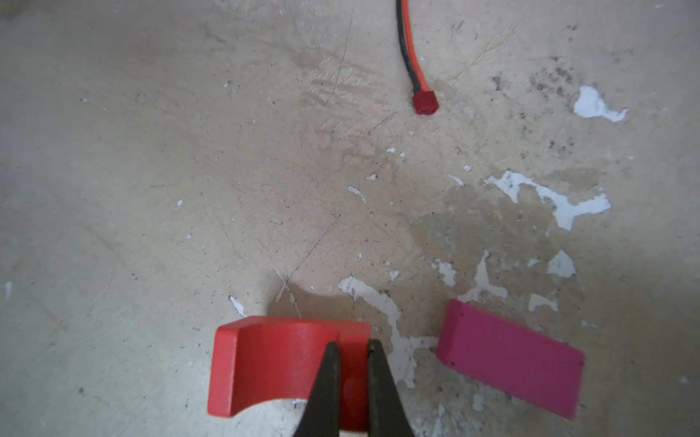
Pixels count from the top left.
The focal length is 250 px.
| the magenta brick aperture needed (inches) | 1.2 |
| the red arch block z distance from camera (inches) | 3.9 |
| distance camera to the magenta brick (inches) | 4.5 |
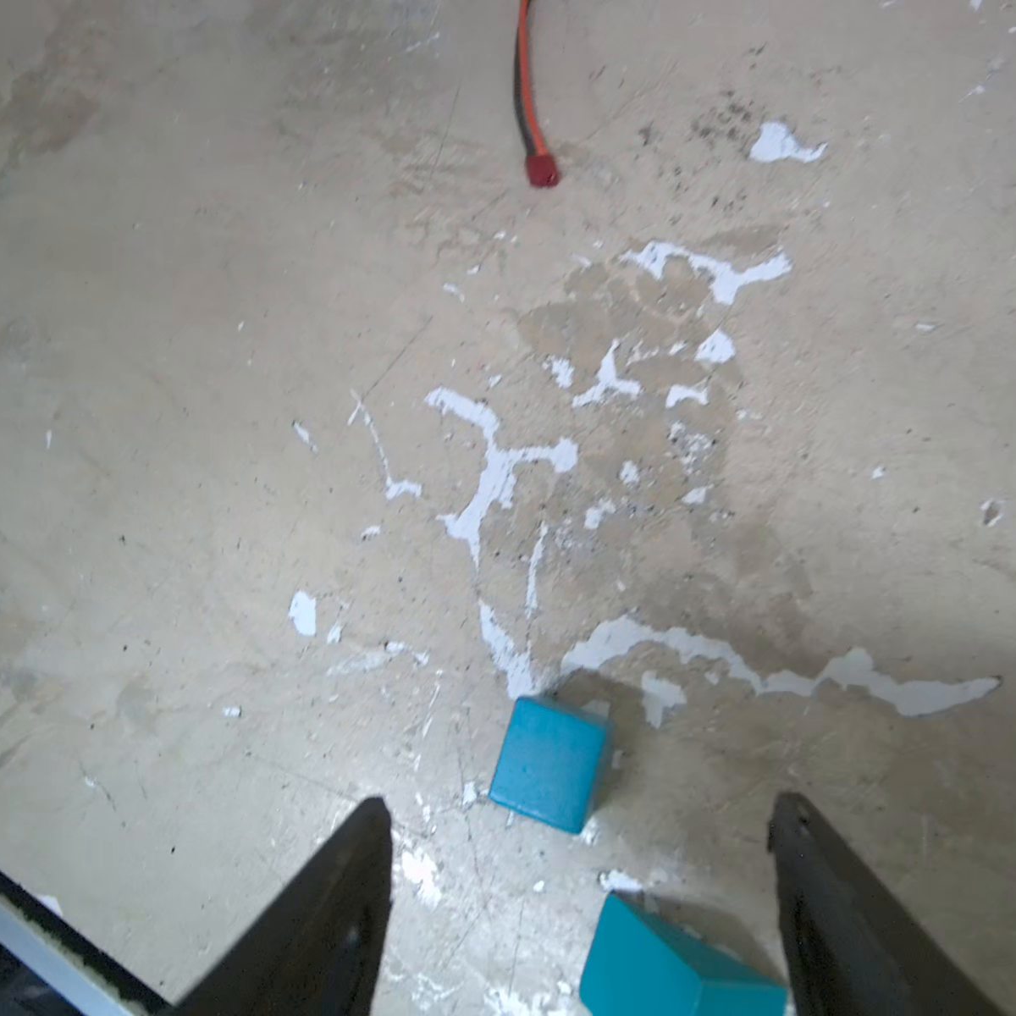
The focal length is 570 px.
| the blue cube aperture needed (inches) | 1.2 |
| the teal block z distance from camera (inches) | 6.2 |
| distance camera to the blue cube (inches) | 6.7 |
